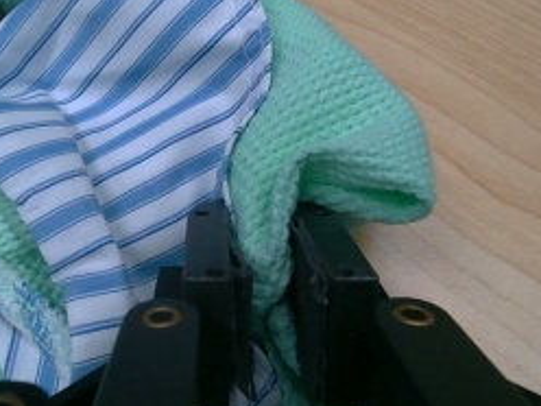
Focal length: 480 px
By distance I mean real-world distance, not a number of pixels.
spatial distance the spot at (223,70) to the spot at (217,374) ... 6 centimeters.
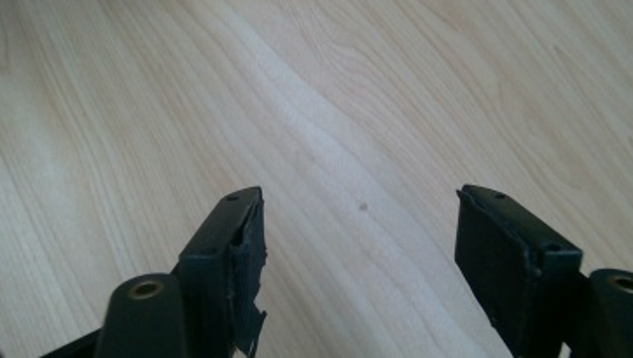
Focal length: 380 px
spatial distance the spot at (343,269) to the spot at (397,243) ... 3 centimeters.
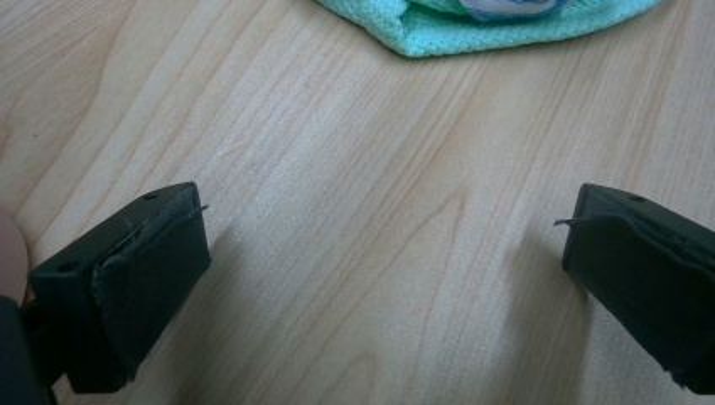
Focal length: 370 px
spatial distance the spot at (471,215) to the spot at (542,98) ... 5 centimeters.
